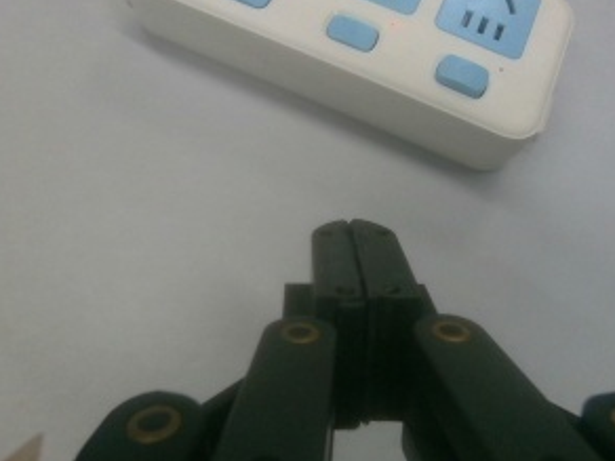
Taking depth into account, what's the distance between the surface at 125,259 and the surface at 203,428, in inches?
4.7
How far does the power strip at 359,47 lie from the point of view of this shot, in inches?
6.3
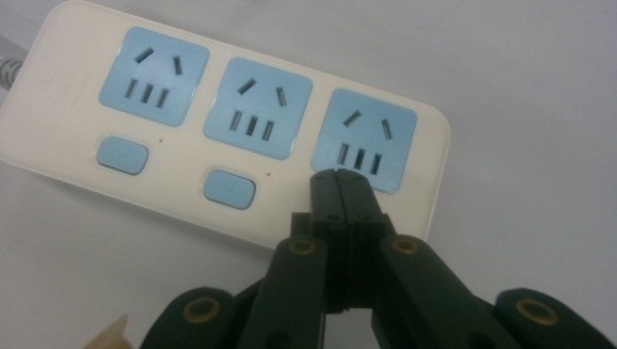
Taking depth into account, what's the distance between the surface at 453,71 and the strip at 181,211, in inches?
5.5
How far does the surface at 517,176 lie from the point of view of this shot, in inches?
5.9
